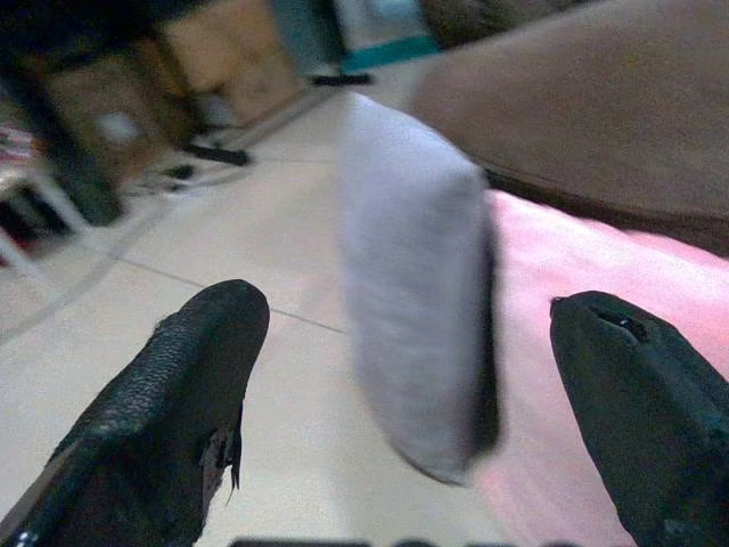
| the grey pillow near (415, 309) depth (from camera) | 41.7 cm |
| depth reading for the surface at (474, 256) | 38.0 cm |
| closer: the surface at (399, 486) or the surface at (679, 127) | the surface at (679, 127) |
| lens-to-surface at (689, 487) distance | 6.3 cm |
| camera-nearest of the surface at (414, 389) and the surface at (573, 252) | the surface at (573, 252) |
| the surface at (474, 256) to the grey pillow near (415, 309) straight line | 7.4 cm |
